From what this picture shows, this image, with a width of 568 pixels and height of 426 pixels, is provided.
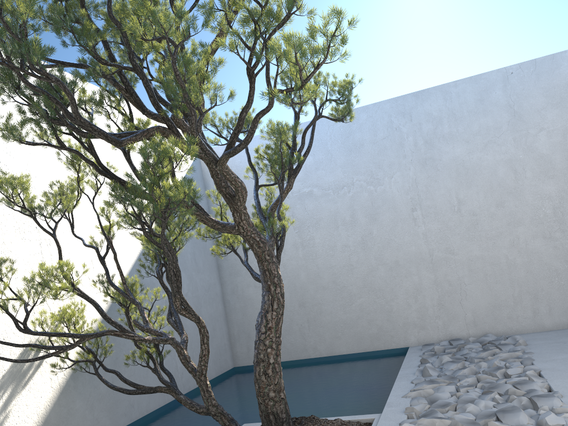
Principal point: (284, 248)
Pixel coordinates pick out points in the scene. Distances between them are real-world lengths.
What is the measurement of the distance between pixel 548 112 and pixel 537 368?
277 cm

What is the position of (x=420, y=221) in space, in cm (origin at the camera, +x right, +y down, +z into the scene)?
(150, -30, 537)

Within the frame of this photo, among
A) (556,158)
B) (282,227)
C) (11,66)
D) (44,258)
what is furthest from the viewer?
(556,158)

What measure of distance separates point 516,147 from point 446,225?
1.04m

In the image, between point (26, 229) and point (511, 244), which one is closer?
point (26, 229)

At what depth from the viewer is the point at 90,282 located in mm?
3952

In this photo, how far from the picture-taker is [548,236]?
4972 mm

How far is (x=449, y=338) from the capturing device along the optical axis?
5.28 metres

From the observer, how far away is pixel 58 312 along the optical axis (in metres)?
3.33

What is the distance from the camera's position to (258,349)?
273 centimetres

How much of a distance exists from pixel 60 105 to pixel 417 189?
4044 millimetres

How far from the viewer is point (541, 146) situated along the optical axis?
5.00 m

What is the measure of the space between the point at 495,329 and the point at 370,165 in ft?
7.26

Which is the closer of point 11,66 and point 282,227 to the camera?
point 11,66

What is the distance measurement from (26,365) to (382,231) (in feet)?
12.2

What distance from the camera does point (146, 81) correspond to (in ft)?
7.78

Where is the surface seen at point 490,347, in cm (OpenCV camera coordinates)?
(190, 91, 450)

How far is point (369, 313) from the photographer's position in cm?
555

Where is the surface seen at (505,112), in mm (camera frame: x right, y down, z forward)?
(2300, -1418, 5106)

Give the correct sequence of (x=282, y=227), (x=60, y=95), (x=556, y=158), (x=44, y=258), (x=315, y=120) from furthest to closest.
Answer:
(x=556, y=158)
(x=44, y=258)
(x=315, y=120)
(x=282, y=227)
(x=60, y=95)

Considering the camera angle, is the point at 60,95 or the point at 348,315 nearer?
the point at 60,95

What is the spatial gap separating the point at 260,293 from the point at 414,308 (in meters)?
1.81

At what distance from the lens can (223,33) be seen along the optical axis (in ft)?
7.93
